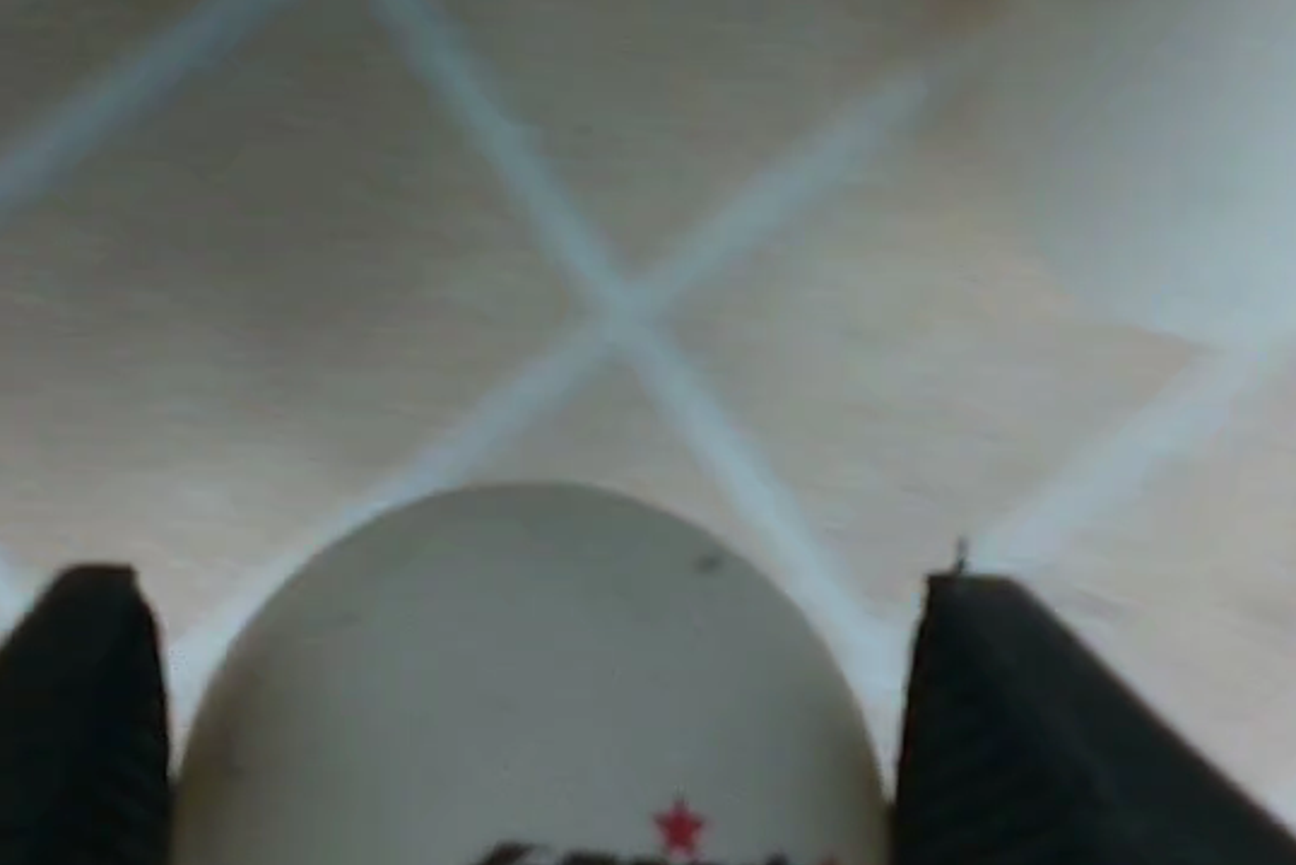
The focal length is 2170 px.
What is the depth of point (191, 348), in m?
0.152
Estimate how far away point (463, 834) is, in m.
0.097
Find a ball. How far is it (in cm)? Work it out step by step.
Position in the image: (526, 774)
Endpoints: (184, 760), (875, 760)
Span in the image = 875 - 184 = 691 px
Physical span ≈ 3.4 cm
Distance from the camera = focal length * physical span / span in the image = 2170 * 3.4 / 691 = 10.7 cm
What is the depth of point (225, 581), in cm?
15.6
